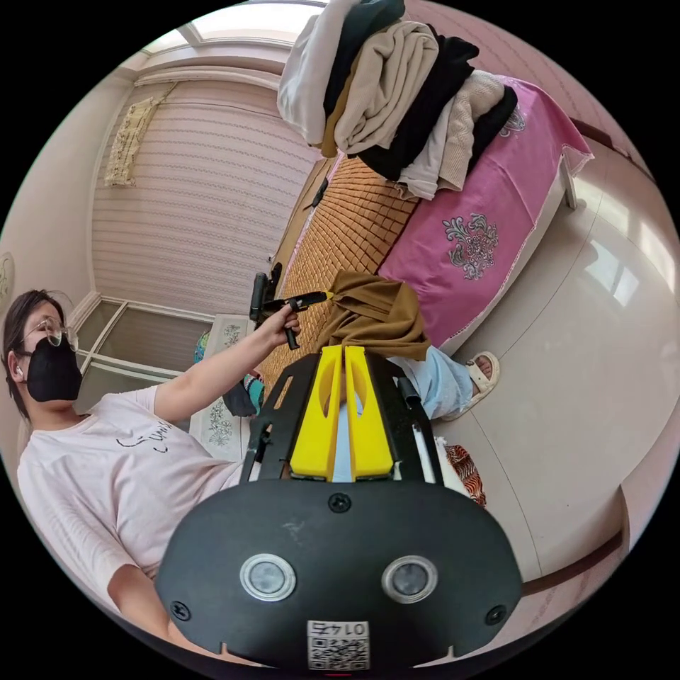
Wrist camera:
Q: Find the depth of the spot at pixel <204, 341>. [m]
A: 2.149 m, roughly.
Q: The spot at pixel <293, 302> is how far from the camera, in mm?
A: Maybe 427 mm.
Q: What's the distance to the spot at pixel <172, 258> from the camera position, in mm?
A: 1725 mm or so.
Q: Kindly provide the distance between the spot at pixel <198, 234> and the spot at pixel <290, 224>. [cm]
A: Roughly 111.4 cm.
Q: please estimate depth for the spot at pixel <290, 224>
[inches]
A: The camera is 68.1 in from the spot at pixel <290, 224>.
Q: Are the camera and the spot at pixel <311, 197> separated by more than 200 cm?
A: nope
